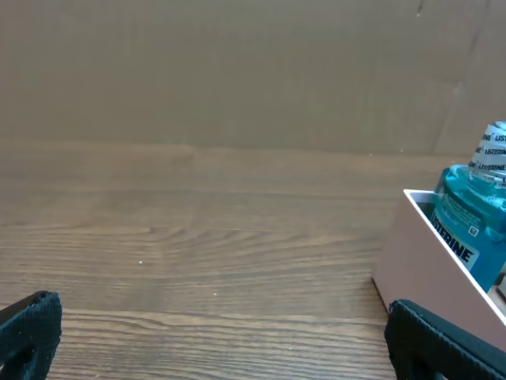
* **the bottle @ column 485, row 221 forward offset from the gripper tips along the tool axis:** 0.122 meters
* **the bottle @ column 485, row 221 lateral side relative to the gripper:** Right
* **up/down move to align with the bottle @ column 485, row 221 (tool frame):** Down: 0.044 meters
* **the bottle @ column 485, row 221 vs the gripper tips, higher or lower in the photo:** Higher
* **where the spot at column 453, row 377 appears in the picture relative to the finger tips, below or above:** Below
